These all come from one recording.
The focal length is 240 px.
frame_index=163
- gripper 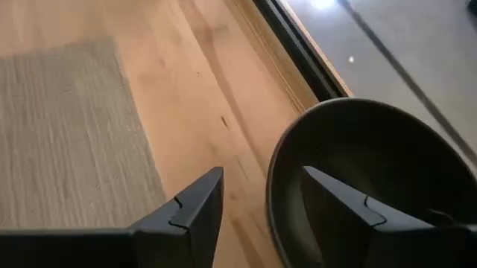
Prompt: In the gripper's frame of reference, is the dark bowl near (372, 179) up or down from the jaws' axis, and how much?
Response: 0.050m down

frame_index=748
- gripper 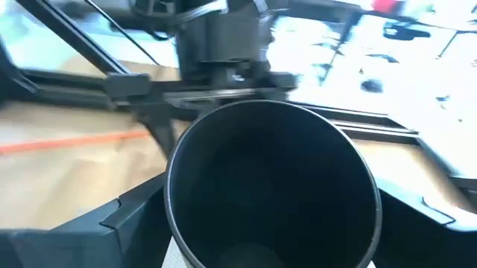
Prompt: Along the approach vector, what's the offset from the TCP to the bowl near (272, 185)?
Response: 0.016m

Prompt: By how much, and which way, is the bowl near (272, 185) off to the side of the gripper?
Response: 0.005m to the right

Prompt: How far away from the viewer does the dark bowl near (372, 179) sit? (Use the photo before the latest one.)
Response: 0.203m

